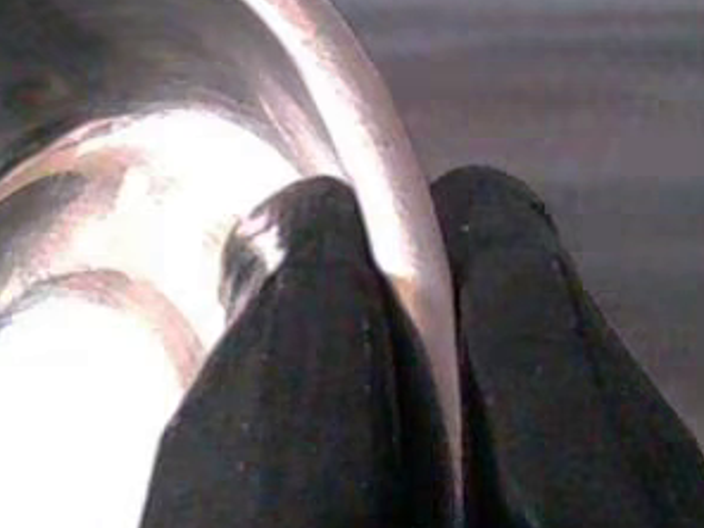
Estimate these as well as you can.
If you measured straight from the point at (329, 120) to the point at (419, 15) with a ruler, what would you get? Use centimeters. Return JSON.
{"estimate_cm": 19.6}
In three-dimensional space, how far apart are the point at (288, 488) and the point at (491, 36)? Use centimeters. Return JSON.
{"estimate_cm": 22.1}
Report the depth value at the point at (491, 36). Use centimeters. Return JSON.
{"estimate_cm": 26.3}
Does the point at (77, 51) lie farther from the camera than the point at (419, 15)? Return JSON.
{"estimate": false}
